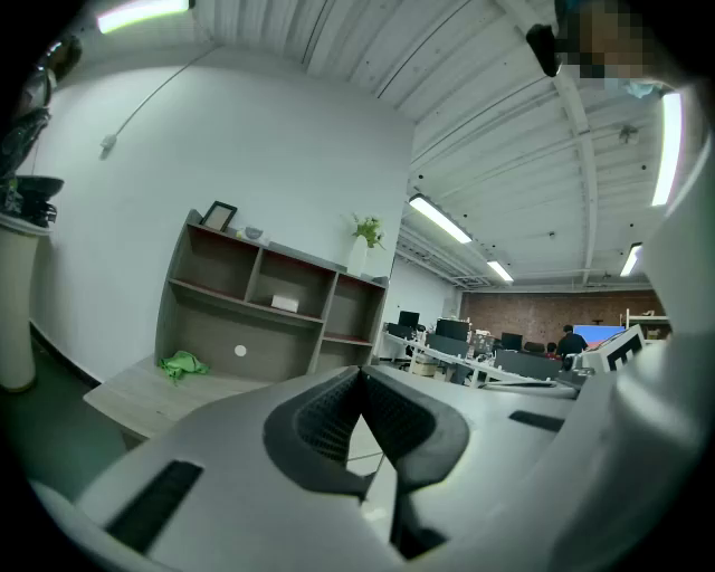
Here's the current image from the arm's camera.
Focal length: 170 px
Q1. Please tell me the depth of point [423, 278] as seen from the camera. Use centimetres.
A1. Estimated at 435.3 cm.

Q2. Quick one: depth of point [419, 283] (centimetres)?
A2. The camera is 427.5 cm from point [419, 283].

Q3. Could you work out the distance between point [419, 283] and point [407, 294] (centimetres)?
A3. It comes to 52.1 cm.

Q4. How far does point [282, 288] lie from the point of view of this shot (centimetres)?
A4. About 70.2 cm.

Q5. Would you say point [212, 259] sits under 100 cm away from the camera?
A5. Yes

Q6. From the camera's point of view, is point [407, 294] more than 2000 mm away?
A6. Yes

